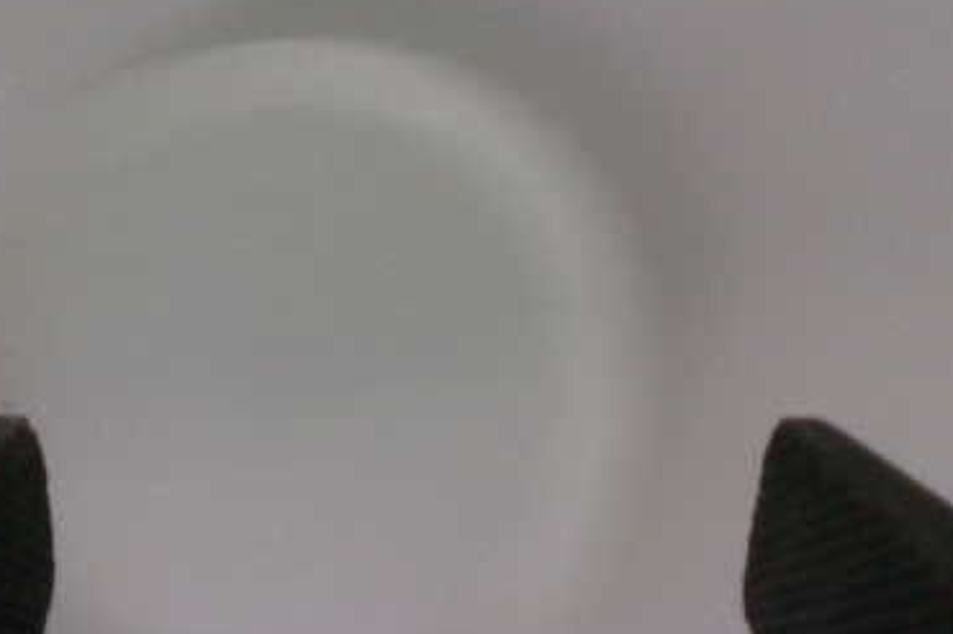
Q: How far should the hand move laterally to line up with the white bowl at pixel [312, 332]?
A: left by 1.2 centimetres
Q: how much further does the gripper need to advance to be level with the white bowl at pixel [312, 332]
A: about 17.5 centimetres
